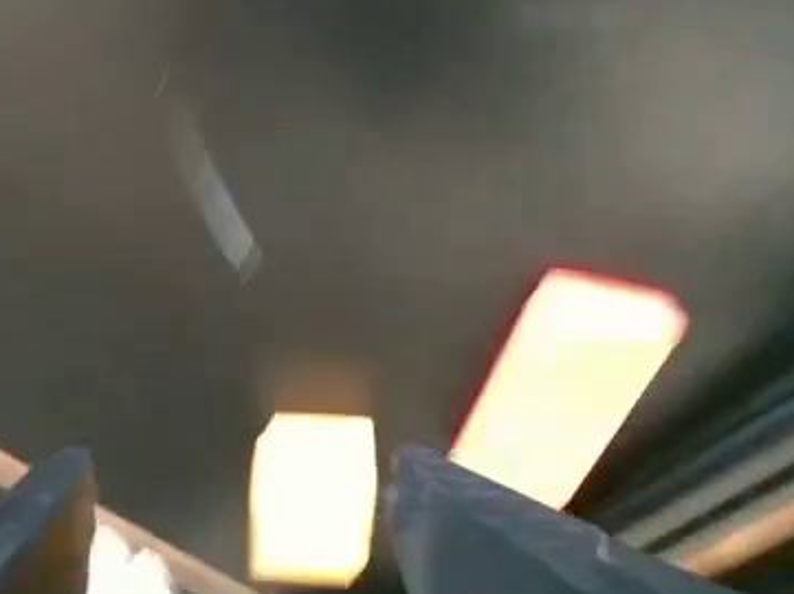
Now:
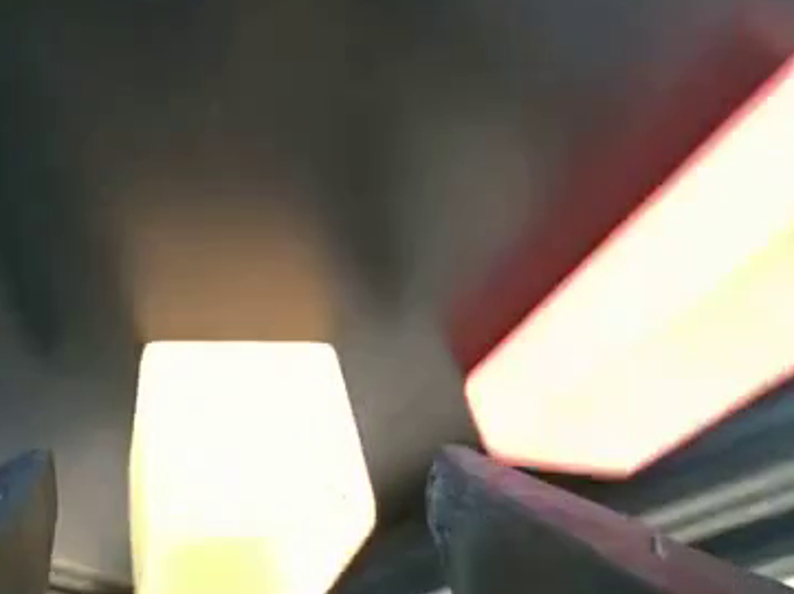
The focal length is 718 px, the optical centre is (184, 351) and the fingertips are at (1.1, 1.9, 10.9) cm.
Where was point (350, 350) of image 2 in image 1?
[379, 422]
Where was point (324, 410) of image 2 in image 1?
[360, 458]
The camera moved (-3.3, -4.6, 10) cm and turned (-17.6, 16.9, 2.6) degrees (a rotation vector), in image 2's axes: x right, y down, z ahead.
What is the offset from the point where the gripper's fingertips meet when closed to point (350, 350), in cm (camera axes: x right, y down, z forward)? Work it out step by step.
In image 1: (379, 422)
Lens distortion: small
With the camera's turn undone = (379, 422) rotated by (17.6, -16.9, -2.6) degrees = (161, 195)
Disparity in x = 161 - 350 = -189 px
Pixels from centre = 161 - 184 = -23 px
Depth = (focal length * move right - pixels from centre * move ahead) / disparity = (718 * (-3.3) - (-23) * 10) / (-189) = (-2369.4 - (-230)) / (-189) = -2139.4 / (-189) = 11.3 cm
Right of the camera = (x - centre x) * depth / focal length = (350 - 184) * 11.3 / 718 = 2.6 cm
Down from the camera = (y - centre y) * depth / focal length = (350 - 351) * 11.3 / 718 = 0.0 cm
From the fingertips = (right, down, depth) - fingertips = (2.6, 0.0, 11.3) - (1.1, 1.9, 10.9) = (1.5, -1.9, 0.4) cm
Between the fingers? maybe
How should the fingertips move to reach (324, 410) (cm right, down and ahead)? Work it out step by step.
In image 1: (360, 458)
Lens distortion: small
With the camera's turn undone = (360, 458) rotated by (17.6, -16.9, -2.6) degrees = (143, 231)
Disparity in x = 143 - 324 = -181 px
Pixels from centre = 143 - 184 = -41 px
Depth = (focal length * move right - pixels from centre * move ahead) / disparity = (718 * (-3.3) - (-41) * 10) / (-181) = (-2369.4 - (-410)) / (-181) = -1959.4 / (-181) = 10.8 cm
Right of the camera = (x - centre x) * depth / focal length = (324 - 184) * 10.8 / 718 = 2.1 cm
Down from the camera = (y - centre y) * depth / focal length = (410 - 351) * 10.8 / 718 = 0.9 cm
From the fingertips = (right, down, depth) - fingertips = (2.1, 0.9, 10.8) - (1.1, 1.9, 10.9) = (1.0, -1.0, -0.1) cm
Between the fingers? yes
